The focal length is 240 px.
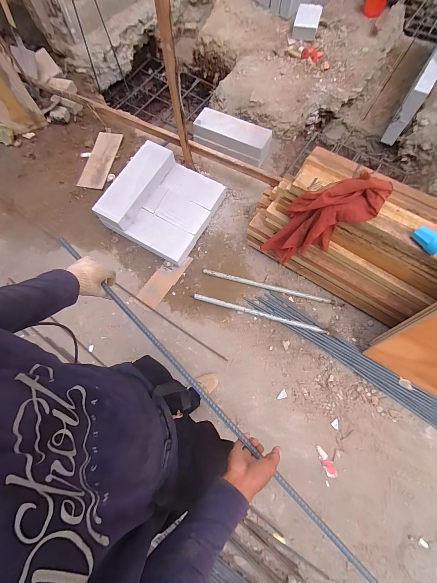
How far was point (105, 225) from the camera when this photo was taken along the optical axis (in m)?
1.73

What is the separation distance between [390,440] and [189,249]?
1560mm

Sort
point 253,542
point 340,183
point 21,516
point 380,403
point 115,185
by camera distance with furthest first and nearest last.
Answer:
1. point 115,185
2. point 380,403
3. point 253,542
4. point 340,183
5. point 21,516

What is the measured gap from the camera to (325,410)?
1.30m

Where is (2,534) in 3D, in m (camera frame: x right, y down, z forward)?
(-0.139, 0.156, 0.157)

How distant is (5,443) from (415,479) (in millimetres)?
1735

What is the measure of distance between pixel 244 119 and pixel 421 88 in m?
1.37

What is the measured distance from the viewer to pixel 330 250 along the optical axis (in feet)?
4.07

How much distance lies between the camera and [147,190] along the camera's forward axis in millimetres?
1660

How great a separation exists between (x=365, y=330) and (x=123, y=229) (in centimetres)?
162.5

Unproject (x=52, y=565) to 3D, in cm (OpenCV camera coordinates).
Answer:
(-12.1, 19.8, 17.7)

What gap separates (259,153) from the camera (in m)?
1.99

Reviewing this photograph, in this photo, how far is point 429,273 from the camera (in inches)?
40.78

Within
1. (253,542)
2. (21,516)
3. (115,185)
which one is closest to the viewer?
(21,516)

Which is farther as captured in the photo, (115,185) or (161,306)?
(115,185)

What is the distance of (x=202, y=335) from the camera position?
1.44 meters

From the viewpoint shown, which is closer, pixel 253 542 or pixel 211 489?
pixel 211 489

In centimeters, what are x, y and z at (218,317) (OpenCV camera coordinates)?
(0.3, 15.9, 148.7)

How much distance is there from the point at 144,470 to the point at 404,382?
1.48 meters

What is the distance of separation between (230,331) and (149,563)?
1138 millimetres

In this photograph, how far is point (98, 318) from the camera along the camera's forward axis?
1497mm

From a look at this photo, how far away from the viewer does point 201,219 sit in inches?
63.52

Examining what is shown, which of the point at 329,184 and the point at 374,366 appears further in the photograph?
the point at 374,366
